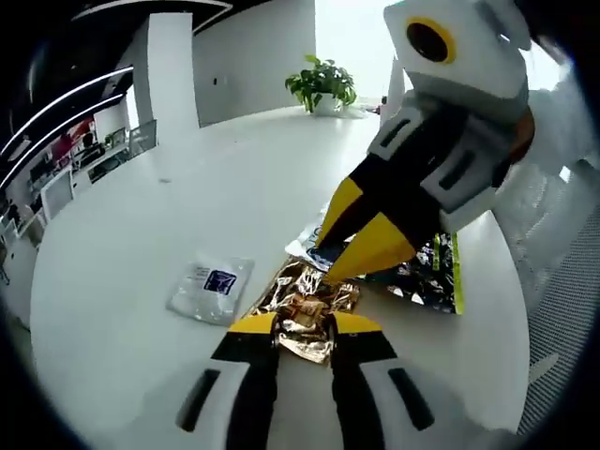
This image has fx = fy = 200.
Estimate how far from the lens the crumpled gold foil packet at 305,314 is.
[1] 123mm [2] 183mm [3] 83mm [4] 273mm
1
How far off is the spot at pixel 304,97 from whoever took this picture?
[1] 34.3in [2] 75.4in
1
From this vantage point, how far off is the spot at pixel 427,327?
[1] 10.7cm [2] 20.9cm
1
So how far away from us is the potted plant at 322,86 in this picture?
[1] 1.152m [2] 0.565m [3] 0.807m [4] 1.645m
3
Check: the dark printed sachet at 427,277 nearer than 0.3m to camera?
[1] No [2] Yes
2
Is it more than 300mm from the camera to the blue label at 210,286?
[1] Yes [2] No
2
